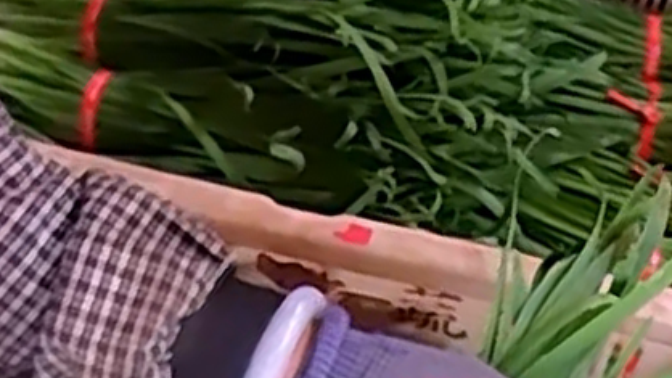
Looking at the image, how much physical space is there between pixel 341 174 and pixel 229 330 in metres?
0.168

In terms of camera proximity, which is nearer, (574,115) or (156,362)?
(156,362)

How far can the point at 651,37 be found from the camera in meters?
0.876

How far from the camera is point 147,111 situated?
76.4 cm

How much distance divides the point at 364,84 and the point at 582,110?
18.4cm

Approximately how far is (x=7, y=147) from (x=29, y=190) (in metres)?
0.019

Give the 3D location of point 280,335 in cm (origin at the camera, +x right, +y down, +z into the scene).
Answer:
(-2.2, 5.9, 42.8)

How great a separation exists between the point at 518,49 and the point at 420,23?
2.93 inches

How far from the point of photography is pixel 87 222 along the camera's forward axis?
41.6 cm

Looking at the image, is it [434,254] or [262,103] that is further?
[262,103]

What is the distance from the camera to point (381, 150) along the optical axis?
69.7cm

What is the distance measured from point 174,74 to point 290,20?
0.306 feet

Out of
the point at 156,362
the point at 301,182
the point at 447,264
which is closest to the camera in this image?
the point at 156,362

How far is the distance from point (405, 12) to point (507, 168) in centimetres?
13.9

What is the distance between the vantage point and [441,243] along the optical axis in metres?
0.560

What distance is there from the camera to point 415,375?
412mm

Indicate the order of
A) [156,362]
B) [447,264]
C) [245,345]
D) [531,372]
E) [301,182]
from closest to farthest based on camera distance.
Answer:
[156,362] < [531,372] < [447,264] < [301,182] < [245,345]

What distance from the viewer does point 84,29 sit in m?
0.835

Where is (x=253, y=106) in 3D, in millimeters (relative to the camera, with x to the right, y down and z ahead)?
(-56, -56, 727)

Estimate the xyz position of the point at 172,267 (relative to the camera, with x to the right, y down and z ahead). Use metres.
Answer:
(-0.062, 0.030, 0.410)

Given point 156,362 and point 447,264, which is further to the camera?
point 447,264

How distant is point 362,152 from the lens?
69.8 cm

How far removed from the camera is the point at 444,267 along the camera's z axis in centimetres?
55.7
